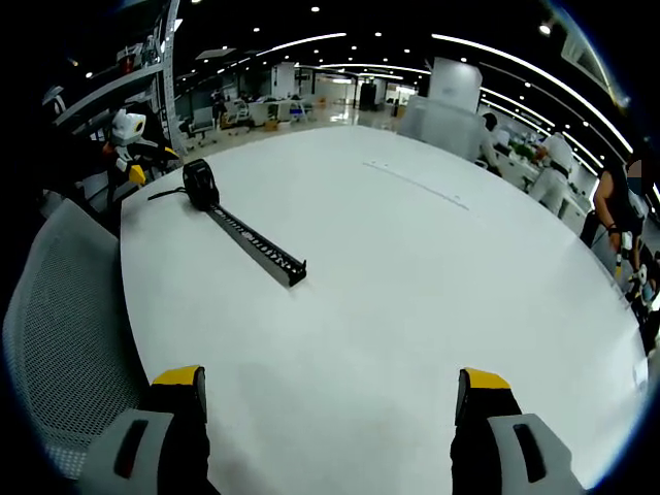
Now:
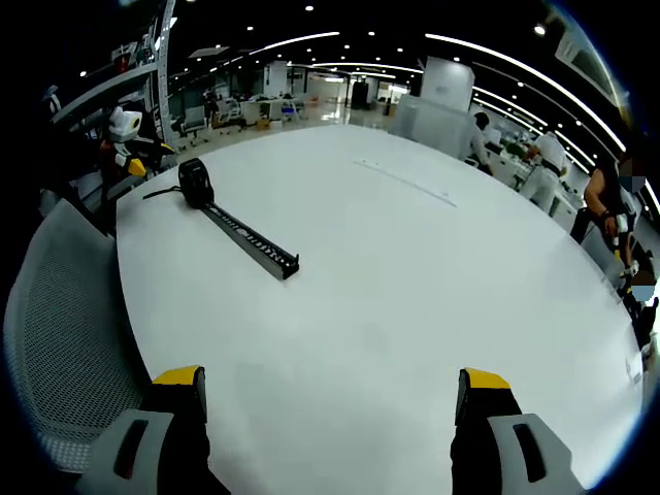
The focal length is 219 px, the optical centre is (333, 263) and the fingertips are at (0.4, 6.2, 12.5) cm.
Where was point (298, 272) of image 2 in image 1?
[305, 278]
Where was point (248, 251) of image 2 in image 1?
[252, 255]
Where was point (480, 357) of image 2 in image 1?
[486, 359]
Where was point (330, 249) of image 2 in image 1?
[339, 253]
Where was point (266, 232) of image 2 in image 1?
[272, 236]
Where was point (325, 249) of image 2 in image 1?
[333, 253]
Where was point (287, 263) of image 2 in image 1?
[293, 269]
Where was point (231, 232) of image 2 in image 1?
[236, 235]
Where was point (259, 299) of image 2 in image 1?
[263, 304]
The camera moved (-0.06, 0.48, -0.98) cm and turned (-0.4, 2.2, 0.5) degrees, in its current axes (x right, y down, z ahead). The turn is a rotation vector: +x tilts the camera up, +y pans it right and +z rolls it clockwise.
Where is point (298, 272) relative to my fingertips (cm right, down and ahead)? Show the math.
In image 1: (305, 278)
Lens distortion: small
Corrected for the turn = (305, 278) rotated by (0.4, -2.2, -0.5) degrees = (297, 277)
Shift in y = 277 - 272 = 5 px, too small to triangulate
Depth ≈ 25.3 cm
Right of the camera = (x - centre x) * depth / focal length = (298 - 333) * 25.3 / 219 = -4.0 cm
Down from the camera = (y - centre y) * depth / focal length = (272 - 263) * 25.3 / 219 = 1.0 cm
From the fingertips = (right, down, depth) - fingertips = (-4.0, 1.0, 25.3) - (0.4, 6.2, 12.5) = (-4.4, -5.2, 12.8) cm
Between the fingers? no
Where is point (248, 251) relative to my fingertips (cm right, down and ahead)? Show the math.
In image 1: (252, 255)
Lens distortion: small
Corrected for the turn = (252, 255) rotated by (0.4, -2.2, -0.5) degrees = (242, 254)
Shift in x = 242 - 248 = -6 px, too small to triangulate
Depth ≈ 26.8 cm
Right of the camera ≈ -11.0 cm
Down from the camera ≈ -1.6 cm
From the fingertips = (right, down, depth) - fingertips = (-11.0, -1.6, 26.8) - (0.4, 6.2, 12.5) = (-11.4, -7.8, 14.3) cm
Between the fingers? no
